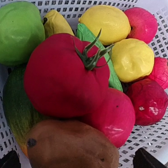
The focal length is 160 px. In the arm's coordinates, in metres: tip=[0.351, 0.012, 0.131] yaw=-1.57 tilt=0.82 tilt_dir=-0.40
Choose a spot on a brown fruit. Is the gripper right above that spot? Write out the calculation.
Brown fruit: pixel (71, 153)
Where the gripper would land: (77, 159)
Error right in the picture ≈ -0.004 m
Error up in the picture ≈ 0.005 m
Picture right, in the arm's axes = (cos(yaw), sin(yaw)) = (cos(-1.57), sin(-1.57)) = (0.001, -1.000)
Picture up, in the arm's axes = (-sin(yaw), cos(yaw)) = (1.000, 0.001)
Move = error right × picture right + error up × picture up = -0.004 × (0.001, -1.000) + 0.005 × (1.000, 0.001) = (0.005, 0.004) m
Goal = tip + move = (0.351, 0.012) + (0.005, 0.004) = (0.356, 0.016) m
Distance to move = √(0.005² + 0.004²) = 0.006 m
Lined up (within 0.02 m)? 0.006 < 0.02, so yes
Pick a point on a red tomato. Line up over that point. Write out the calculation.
Red tomato: pixel (64, 76)
Where the gripper would land: (77, 159)
Error right in the picture ≈ -0.008 m
Error up in the picture ≈ 0.057 m
Picture right, in the arm's axes = (cos(yaw), sin(yaw)) = (cos(-1.57), sin(-1.57)) = (0.001, -1.000)
Picture up, in the arm's axes = (-sin(yaw), cos(yaw)) = (1.000, 0.001)
Move = error right × picture right + error up × picture up = -0.008 × (0.001, -1.000) + 0.057 × (1.000, 0.001) = (0.057, 0.008) m
Goal = tip + move = (0.351, 0.012) + (0.057, 0.008) = (0.408, 0.020) m
Distance to move = √(0.057² + 0.008²) = 0.058 m
Lined up to begin with (within 0.02 m)? 0.058 ≥ 0.02, so no
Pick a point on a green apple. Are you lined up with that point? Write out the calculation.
Green apple: pixel (14, 31)
Where the gripper would land: (77, 159)
Error right in the picture ≈ -0.049 m
Error up in the picture ≈ 0.113 m
Picture right, in the arm's axes = (cos(yaw), sin(yaw)) = (cos(-1.57), sin(-1.57)) = (0.001, -1.000)
Picture up, in the arm's axes = (-sin(yaw), cos(yaw)) = (1.000, 0.001)
Move = error right × picture right + error up × picture up = -0.049 × (0.001, -1.000) + 0.113 × (1.000, 0.001) = (0.113, 0.049) m
Goal = tip + move = (0.351, 0.012) + (0.113, 0.049) = (0.464, 0.061) m
Distance to move = √(0.113² + 0.049²) = 0.123 m
Lined up (within 0.02 m)? 0.123 ≥ 0.02, so no
